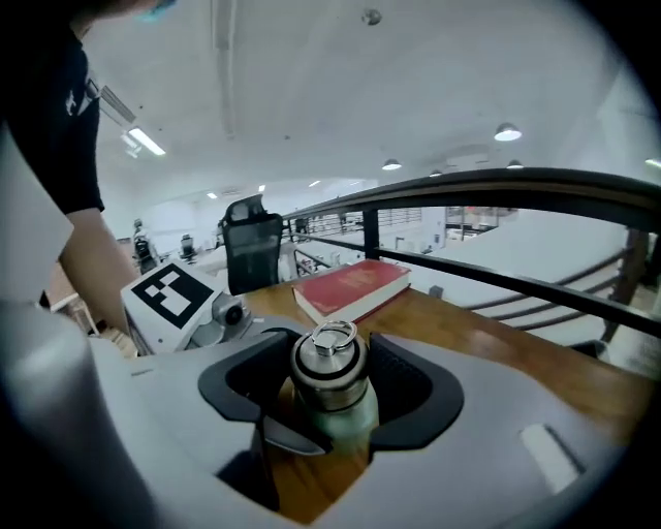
<question>Note to self: check how much farther the surface at <287, 175> is from the camera than the red book at <351, 288>. Answer in m. Format: JSON</question>
<answer>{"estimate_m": 3.72}</answer>
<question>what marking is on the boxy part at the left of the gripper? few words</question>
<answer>black and white square-pattern marker</answer>
<question>Work out whether the steel lid at <328, 365> or the surface at <314, 312> is the more distant one. Format: JSON</question>
<answer>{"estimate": "surface at <314, 312>"}</answer>
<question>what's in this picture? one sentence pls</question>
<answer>A gripper's dark jaws are around a metal-topped bottle at a wooden table with a book on it, next to a railing, with an office chair behind and a person at the left.</answer>
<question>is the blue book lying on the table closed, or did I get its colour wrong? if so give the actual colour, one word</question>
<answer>red</answer>
